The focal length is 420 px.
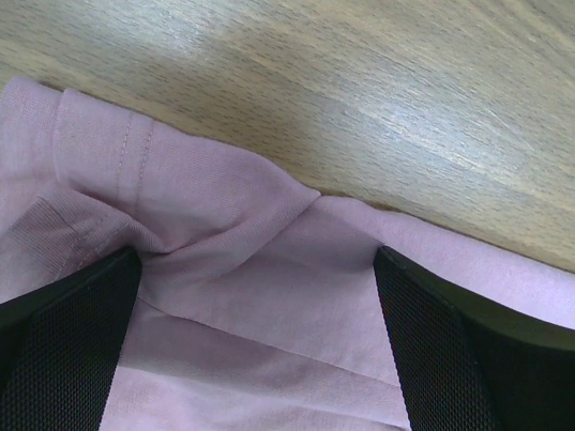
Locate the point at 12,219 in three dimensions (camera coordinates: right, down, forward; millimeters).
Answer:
(-91, 1, 134)

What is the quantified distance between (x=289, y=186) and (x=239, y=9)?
6.0cm

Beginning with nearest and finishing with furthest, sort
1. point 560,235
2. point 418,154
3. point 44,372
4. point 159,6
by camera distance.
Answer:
point 44,372 < point 159,6 < point 418,154 < point 560,235

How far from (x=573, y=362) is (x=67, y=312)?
0.323ft

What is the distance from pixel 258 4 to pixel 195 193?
6.4 cm

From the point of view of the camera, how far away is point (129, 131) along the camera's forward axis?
133 mm

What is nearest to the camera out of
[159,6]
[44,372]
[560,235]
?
[44,372]

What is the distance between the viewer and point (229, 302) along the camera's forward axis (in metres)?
0.156

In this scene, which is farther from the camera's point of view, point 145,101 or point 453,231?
point 453,231

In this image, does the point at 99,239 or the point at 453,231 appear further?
the point at 453,231

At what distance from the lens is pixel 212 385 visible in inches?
6.31

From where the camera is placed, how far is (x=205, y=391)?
16.3cm

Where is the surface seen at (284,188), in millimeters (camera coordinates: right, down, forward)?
(-1, -9, 145)

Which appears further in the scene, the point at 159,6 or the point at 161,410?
the point at 161,410

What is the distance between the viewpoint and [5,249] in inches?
5.23

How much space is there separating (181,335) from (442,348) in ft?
0.321

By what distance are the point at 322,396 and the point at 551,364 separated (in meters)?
0.125

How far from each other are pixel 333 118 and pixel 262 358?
95 mm

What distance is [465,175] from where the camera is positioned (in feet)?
0.527

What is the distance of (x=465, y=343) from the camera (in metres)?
0.083

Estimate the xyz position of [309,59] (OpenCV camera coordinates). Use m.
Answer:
(0.007, -0.052, 0.138)

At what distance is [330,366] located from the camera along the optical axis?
0.170 meters

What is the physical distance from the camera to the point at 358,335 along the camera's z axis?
0.168m
